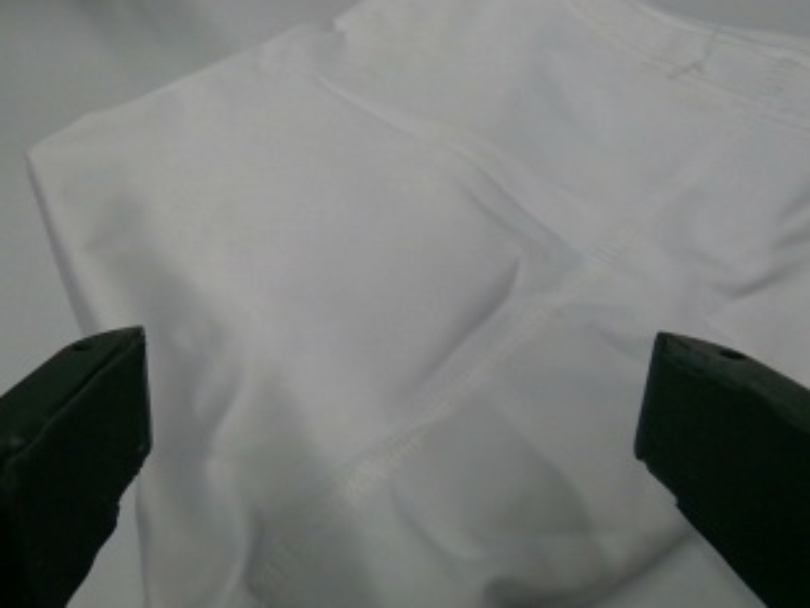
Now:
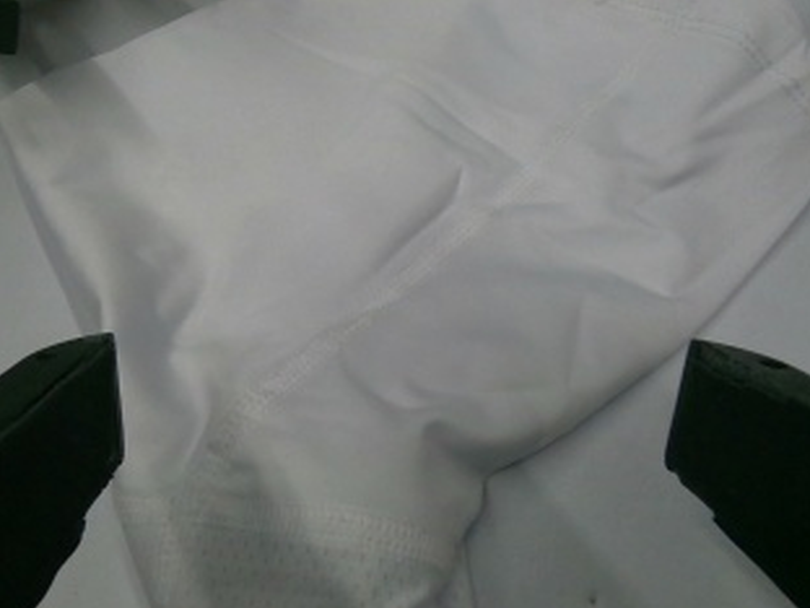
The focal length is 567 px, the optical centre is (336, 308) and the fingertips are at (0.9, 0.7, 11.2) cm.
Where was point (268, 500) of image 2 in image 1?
out of view
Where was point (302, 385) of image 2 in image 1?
[350, 520]
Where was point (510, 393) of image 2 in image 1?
[573, 537]
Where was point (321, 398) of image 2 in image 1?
[371, 539]
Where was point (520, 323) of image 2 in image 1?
[583, 451]
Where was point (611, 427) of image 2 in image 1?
[678, 571]
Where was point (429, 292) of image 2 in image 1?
[484, 405]
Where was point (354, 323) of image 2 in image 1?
[404, 443]
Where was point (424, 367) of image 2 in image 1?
[481, 504]
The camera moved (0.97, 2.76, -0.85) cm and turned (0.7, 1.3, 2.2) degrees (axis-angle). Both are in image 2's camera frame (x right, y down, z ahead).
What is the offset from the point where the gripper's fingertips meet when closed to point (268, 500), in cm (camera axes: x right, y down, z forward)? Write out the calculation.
In image 1: out of view, so can't triangulate
Depth ~ 11.6 cm
Right of the camera = (x - centre x) * depth / focal length = (268 - 336) * 11.6 / 567 = -1.4 cm
Down from the camera = (y - centre y) * depth / focal length = (500 - 308) * 11.6 / 567 = 3.9 cm
Offset = (right, down, depth) - fingertips = (-1.4, 3.9, 11.6) - (0.9, 0.7, 11.2) = (-2.3, 3.2, 0.4) cm
Is that point where the fingertips would close? no
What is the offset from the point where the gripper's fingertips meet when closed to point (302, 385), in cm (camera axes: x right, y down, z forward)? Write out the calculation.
In image 1: (350, 520)
Lens distortion: small
Corrected for the turn = (350, 520) rotated by (-0.7, -1.3, -2.2) degrees = (345, 527)
Disparity in y = 527 - 385 = 142 px
Pixels from centre = 527 - 308 = 219 px
Depth = (focal length * move down - pixels from centre * move ahead) / disparity = (567 * 2.76 - 219 * (-0.85)) / 142 = (1564.92 - (-186.15)) / 142 = 1751.07 / 142 = 12.3 cm
Right of the camera = (x - centre x) * depth / focal length = (302 - 336) * 12.3 / 567 = -0.7 cm
Down from the camera = (y - centre y) * depth / focal length = (385 - 308) * 12.3 / 567 = 1.7 cm
Offset = (right, down, depth) - fingertips = (-0.7, 1.7, 12.3) - (0.9, 0.7, 11.2) = (-1.6, 1.0, 1.1) cm
Is that point where the fingertips would close? maybe
